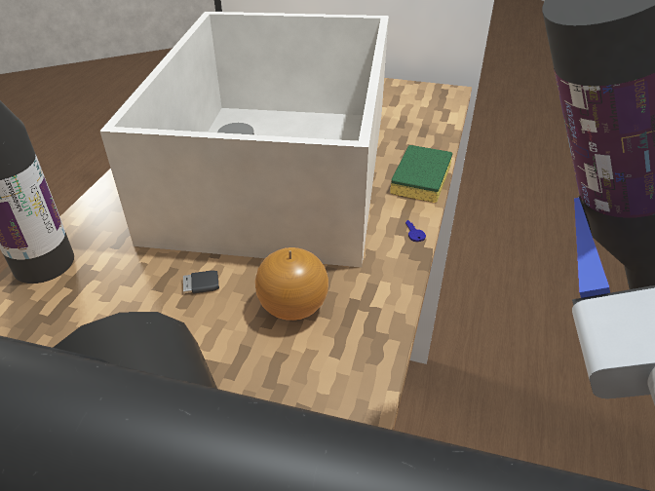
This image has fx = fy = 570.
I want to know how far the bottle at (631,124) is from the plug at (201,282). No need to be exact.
about 473 millimeters
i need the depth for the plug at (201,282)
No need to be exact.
about 667 millimeters
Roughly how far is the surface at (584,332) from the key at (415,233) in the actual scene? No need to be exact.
about 409 millimeters
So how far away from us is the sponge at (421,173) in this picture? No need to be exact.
about 814 millimeters
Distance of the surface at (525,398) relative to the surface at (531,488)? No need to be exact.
about 1511 millimeters
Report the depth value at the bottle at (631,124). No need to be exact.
about 354 millimeters
